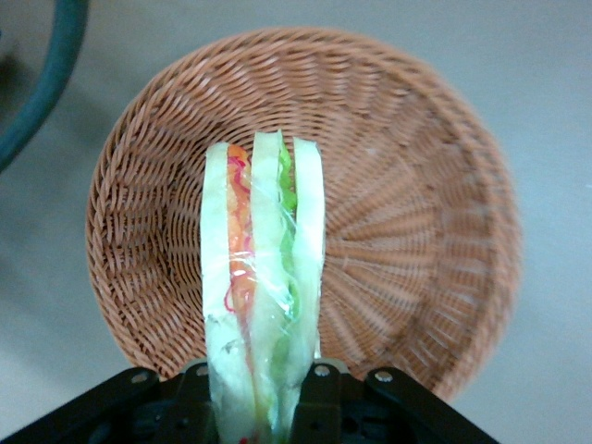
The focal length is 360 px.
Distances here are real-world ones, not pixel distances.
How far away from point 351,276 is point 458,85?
0.160 m

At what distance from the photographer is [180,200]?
28.5 centimetres

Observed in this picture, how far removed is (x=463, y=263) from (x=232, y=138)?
0.189 meters

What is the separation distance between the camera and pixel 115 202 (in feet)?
0.835

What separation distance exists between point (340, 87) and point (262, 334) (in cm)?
18.0

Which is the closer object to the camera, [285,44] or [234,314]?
[234,314]

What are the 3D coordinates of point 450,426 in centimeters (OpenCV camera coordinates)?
(3.8, 5.0, 9.0)

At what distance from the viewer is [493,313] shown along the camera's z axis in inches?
8.93

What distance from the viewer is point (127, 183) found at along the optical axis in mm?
256

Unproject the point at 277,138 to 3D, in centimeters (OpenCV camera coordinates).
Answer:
(-1.0, -3.9, 15.9)

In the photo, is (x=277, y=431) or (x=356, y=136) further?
(x=356, y=136)

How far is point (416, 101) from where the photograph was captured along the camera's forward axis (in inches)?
8.64

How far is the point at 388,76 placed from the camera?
0.215 m

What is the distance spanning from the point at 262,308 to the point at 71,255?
0.276 m

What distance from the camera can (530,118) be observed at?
25.7 cm

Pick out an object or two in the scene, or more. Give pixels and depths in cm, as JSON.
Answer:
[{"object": "sandwich", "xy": [265, 269], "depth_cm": 12.9}, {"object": "basket", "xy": [408, 231], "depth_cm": 26.5}]

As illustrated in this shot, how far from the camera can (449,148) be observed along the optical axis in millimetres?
226

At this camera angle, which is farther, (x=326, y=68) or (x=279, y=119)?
(x=279, y=119)
